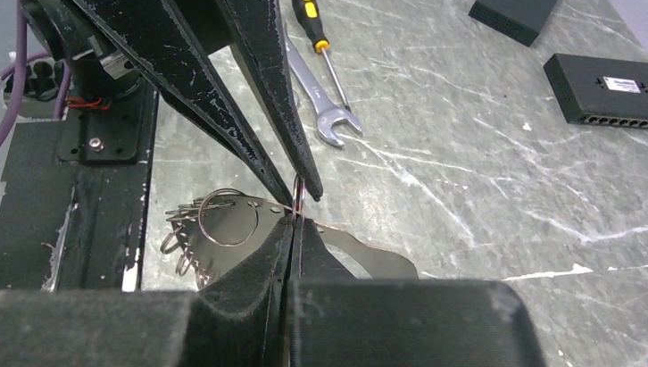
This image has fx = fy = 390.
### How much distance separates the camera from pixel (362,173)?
40.8 centimetres

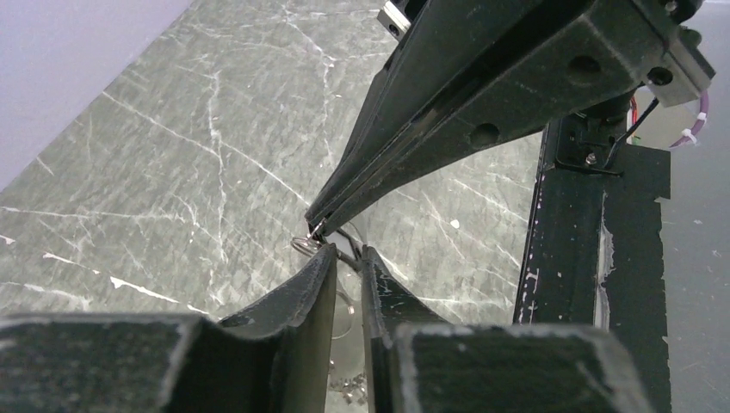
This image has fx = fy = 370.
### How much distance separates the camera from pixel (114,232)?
46.1 centimetres

